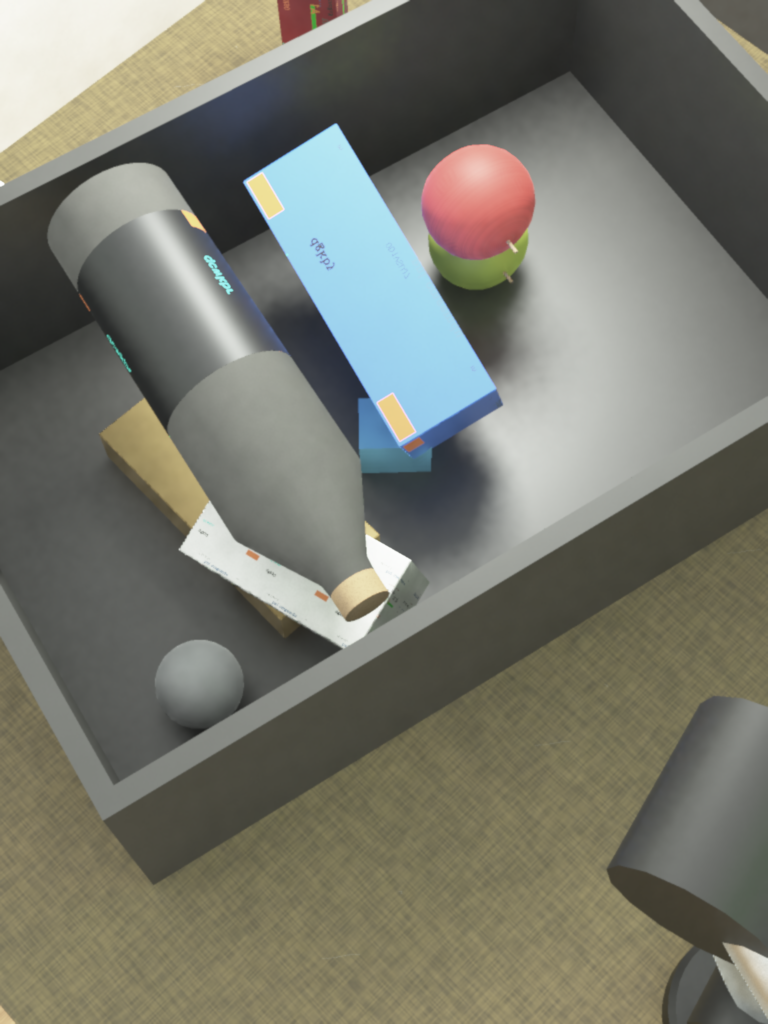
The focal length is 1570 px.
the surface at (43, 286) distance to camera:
42.9in.
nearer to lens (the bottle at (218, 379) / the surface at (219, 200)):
The bottle at (218, 379).
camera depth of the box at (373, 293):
40.0in.
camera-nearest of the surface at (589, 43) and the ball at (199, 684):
The ball at (199, 684).
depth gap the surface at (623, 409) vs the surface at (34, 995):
6.1in.
